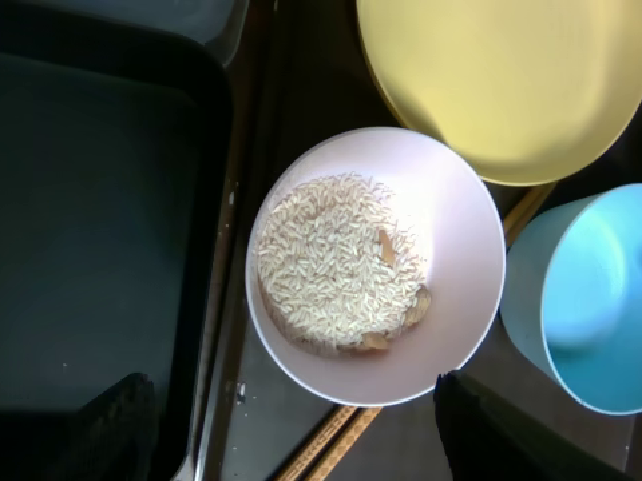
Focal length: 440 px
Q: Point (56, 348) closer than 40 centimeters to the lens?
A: yes
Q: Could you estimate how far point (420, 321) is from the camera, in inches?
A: Its depth is about 9.0 inches.
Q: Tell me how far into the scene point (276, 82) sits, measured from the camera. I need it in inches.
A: 8.4 inches.
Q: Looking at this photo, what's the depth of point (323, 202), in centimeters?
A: I'd say 21.3 centimeters.
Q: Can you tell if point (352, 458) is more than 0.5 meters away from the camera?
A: no
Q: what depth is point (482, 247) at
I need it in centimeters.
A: Around 20.8 centimeters.
